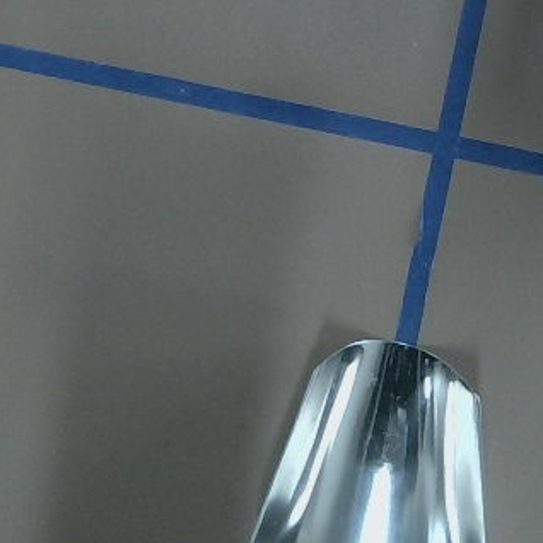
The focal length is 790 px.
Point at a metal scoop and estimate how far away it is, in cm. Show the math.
Location: (373, 513)
Edges: (274, 478), (480, 478)
Size in pixels = 480 − 274 = 206 px
Actual size ≈ 8.5 cm
Distance from the camera = focal length × actual size ÷ size in pixels = 790 × 8.5 ÷ 206 = 32.6 cm
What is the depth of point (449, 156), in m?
0.346
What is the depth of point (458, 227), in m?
0.345
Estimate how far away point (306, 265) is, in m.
0.343
